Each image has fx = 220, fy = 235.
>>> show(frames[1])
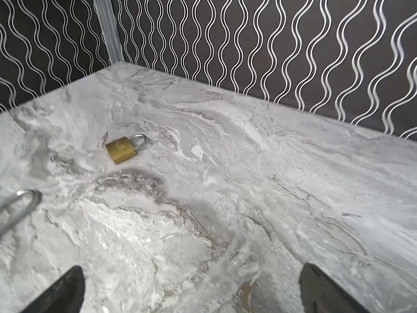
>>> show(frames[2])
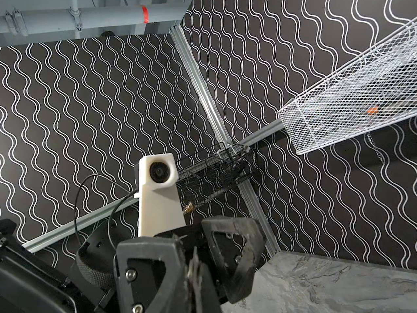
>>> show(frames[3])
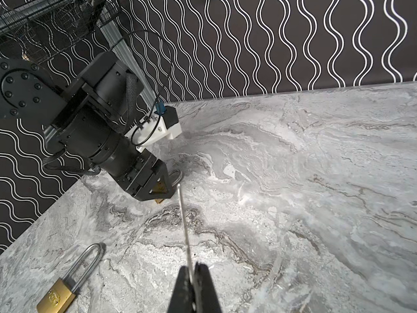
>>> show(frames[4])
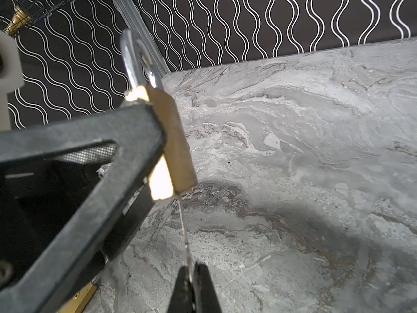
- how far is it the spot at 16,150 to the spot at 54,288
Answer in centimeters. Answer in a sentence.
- The distance separating the spot at 16,150 and the spot at 54,288 is roughly 4.1 centimeters.
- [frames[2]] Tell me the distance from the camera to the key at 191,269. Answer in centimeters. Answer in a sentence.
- The camera is separated from the key at 191,269 by 9.2 centimeters.
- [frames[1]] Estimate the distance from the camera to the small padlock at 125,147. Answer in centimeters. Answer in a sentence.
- The scene depth at the small padlock at 125,147 is 36.9 centimeters.
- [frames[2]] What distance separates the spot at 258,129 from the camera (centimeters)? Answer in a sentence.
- The camera is separated from the spot at 258,129 by 77.0 centimeters.
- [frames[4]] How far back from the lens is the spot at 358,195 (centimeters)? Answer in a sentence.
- The spot at 358,195 is at a depth of 23.0 centimeters.
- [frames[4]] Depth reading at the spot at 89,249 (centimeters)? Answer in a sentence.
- Measured from the camera, the spot at 89,249 is 6.8 centimeters away.
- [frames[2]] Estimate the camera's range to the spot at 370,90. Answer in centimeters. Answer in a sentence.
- Looking through the camera, the spot at 370,90 is about 40.3 centimeters away.
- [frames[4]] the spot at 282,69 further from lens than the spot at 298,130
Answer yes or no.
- yes
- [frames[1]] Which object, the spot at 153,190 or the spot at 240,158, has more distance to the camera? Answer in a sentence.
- Between the spot at 240,158 and the spot at 153,190, the one that lies farther from the camera is the spot at 240,158.
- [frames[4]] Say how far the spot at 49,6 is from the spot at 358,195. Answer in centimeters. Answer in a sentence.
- The distance separating the spot at 49,6 and the spot at 358,195 is roughly 72.2 centimeters.
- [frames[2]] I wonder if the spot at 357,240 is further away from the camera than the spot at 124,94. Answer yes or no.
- no
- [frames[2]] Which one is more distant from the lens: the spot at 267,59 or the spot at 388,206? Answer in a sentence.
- Of the spot at 267,59 and the spot at 388,206, the one sitting further away is the spot at 267,59.
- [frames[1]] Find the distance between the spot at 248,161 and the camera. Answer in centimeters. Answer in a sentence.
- The spot at 248,161 sits 37.1 centimeters from the camera.
